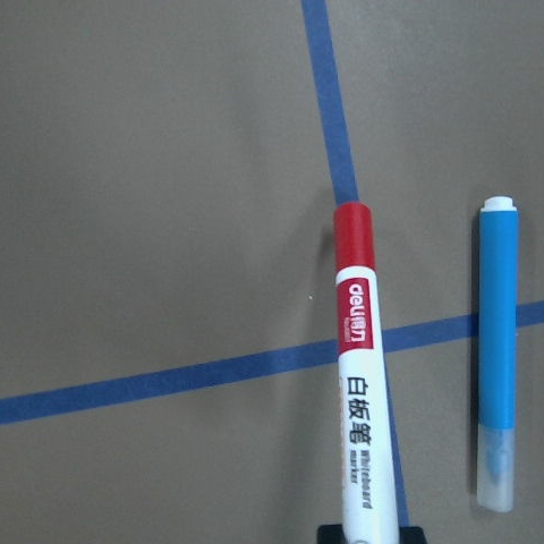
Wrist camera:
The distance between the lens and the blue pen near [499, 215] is 21.7 centimetres.
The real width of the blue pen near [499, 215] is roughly 1.5 centimetres.
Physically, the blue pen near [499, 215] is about 13.3 centimetres in length.
